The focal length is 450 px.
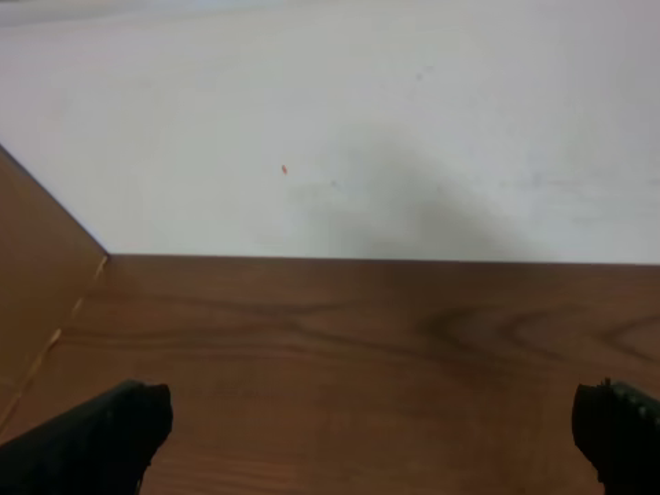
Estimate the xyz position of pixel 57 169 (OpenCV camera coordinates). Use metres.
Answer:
(-0.351, -0.101, 0.611)

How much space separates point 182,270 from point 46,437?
0.660m

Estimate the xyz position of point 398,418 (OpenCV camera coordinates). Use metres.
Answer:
(0.076, 0.189, 0.486)

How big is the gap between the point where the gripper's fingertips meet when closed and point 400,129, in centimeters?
38.9

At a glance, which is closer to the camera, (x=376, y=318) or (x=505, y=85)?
(x=505, y=85)

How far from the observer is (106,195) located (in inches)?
25.09

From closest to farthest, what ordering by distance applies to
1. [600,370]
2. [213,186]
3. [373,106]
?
[373,106]
[600,370]
[213,186]

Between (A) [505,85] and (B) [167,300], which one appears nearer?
(A) [505,85]

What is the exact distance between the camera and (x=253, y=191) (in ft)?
1.865

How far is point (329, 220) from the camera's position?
0.583m

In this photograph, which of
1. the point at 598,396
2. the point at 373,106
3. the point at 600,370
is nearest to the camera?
the point at 598,396

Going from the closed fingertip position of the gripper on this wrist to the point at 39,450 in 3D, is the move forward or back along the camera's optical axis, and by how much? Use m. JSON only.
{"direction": "back", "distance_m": 0.029}

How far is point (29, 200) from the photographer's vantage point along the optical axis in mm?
625

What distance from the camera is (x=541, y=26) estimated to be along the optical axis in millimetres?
340

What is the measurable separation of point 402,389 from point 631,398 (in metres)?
0.450

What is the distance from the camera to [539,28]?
13.42 inches

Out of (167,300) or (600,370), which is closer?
(600,370)

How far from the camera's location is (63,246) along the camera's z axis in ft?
2.223

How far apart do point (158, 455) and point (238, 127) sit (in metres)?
0.381

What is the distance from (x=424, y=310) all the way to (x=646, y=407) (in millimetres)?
497

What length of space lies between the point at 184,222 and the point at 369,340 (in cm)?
30.8

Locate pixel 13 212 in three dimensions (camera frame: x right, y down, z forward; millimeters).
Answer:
(-399, -44, 604)

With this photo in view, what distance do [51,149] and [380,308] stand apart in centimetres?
45.3

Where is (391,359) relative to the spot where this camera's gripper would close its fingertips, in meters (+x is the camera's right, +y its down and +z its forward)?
(0.066, 0.101, 0.437)

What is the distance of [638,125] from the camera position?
384mm

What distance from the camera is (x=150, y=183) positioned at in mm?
597

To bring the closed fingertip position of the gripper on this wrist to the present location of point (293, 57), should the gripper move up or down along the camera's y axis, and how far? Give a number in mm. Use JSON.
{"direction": "up", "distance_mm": 207}
